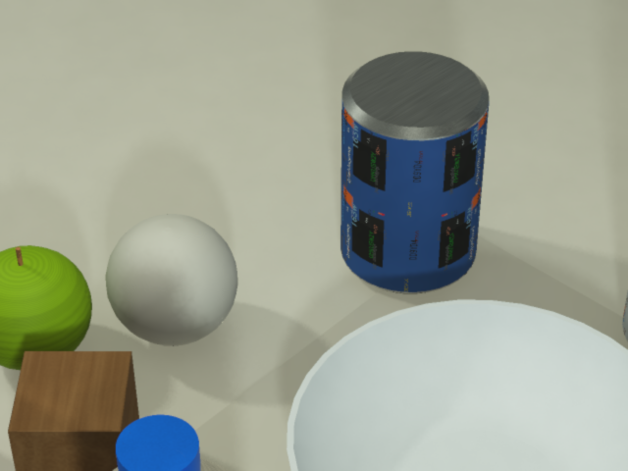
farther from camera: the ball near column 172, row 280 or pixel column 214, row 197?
Pixel column 214, row 197 is the more distant one.
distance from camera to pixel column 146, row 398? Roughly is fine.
Pixel column 146, row 398 sits about 764 millimetres away.
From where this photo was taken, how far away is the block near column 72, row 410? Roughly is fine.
It's roughly 688 millimetres from the lens.
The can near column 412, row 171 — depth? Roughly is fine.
Approximately 760 millimetres.
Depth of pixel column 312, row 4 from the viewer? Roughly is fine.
About 1039 millimetres.
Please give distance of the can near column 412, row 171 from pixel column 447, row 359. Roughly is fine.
approx 94 millimetres
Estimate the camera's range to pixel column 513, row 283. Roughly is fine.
Estimated at 825 millimetres.
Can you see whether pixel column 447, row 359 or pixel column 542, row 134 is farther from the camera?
Pixel column 542, row 134 is the farther one.
